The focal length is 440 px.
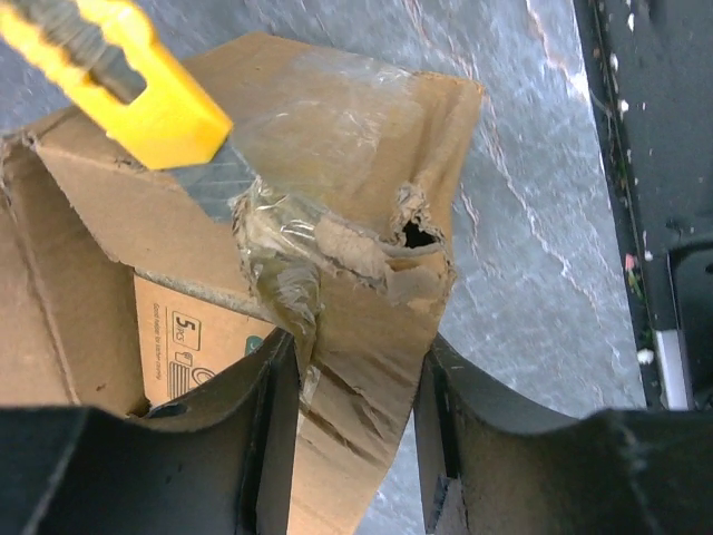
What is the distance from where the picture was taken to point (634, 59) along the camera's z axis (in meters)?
0.172

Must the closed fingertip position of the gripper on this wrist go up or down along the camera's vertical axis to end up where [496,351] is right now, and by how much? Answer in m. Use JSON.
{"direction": "down", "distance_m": 0.034}

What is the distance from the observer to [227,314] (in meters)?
0.150

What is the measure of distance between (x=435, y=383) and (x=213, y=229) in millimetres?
70

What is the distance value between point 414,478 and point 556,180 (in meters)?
0.289

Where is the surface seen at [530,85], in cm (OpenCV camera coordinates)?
(7.3, -8.0, 18.9)

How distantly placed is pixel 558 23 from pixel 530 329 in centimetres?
16.0

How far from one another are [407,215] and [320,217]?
0.020m

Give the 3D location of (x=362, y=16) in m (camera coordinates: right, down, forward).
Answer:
(0.000, -0.113, 0.193)

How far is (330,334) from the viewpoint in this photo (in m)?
0.118

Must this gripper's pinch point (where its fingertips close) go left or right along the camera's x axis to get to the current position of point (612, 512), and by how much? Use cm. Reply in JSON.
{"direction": "right", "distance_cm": 2.1}

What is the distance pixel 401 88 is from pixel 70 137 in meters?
0.112

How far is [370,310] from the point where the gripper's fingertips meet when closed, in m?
0.041

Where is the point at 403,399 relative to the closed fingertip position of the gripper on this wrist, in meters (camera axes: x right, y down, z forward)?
(0.013, 0.018, -0.027)

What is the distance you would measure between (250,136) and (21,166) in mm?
60

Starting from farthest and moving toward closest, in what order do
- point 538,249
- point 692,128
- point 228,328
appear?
point 538,249 → point 692,128 → point 228,328

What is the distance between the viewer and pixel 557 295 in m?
0.241

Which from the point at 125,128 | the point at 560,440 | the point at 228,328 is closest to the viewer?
the point at 560,440

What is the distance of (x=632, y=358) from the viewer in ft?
0.818

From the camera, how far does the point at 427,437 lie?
101 mm

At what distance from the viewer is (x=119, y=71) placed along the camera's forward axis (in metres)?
0.098

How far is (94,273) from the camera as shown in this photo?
0.144m

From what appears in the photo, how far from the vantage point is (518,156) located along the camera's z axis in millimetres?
207

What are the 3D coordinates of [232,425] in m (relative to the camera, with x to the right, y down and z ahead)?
(-0.020, 0.024, 0.067)

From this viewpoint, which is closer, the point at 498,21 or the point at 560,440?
the point at 560,440

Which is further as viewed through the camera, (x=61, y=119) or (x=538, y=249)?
(x=538, y=249)

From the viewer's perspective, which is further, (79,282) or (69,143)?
(79,282)
